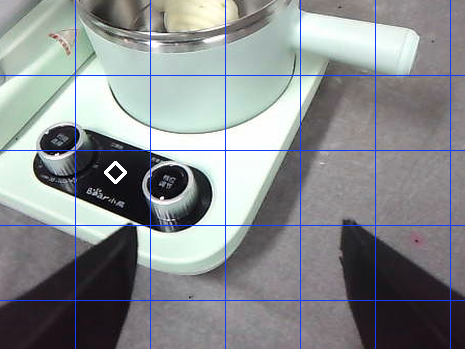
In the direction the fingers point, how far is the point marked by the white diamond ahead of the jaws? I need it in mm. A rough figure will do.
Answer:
184 mm
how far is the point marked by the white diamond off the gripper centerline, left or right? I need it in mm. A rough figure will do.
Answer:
84 mm left
